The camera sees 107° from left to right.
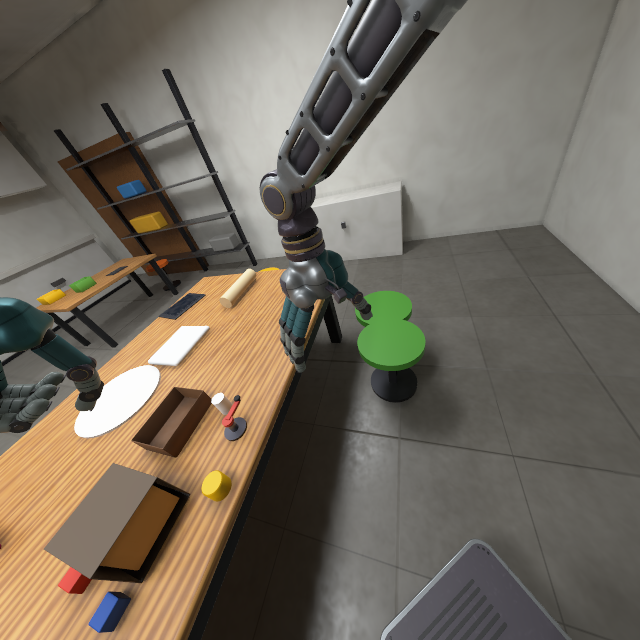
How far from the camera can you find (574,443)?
1.287 metres

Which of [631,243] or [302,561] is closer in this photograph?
[302,561]

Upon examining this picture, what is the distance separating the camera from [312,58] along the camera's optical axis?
258.0 cm

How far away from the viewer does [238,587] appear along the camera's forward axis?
1182 mm

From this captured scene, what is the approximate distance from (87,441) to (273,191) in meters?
1.524

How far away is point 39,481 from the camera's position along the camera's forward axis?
3.386 ft

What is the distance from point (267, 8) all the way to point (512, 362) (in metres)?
4.102

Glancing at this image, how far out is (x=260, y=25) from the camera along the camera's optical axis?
8.258 ft

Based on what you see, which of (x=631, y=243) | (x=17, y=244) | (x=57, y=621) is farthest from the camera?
(x=17, y=244)

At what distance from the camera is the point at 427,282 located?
270.2cm

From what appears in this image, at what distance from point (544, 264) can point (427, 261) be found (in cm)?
113.3

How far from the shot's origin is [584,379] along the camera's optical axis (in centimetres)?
151.9

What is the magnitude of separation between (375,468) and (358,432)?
0.783 feet

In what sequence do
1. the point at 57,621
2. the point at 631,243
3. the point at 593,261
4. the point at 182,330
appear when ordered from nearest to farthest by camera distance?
the point at 57,621 → the point at 182,330 → the point at 631,243 → the point at 593,261

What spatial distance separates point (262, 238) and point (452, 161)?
9.946ft

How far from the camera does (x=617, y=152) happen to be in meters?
1.942

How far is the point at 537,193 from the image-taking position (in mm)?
2846

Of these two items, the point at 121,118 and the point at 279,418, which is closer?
the point at 279,418

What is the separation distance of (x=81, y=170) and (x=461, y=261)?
624.8 centimetres

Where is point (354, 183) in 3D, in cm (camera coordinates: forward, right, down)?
(328.2, 48.3, -191.1)

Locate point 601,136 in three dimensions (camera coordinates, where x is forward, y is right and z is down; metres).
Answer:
(2.098, 2.520, -1.642)

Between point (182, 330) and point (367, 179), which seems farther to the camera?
point (367, 179)

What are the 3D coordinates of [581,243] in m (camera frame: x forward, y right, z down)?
(2.356, 2.628, -0.769)
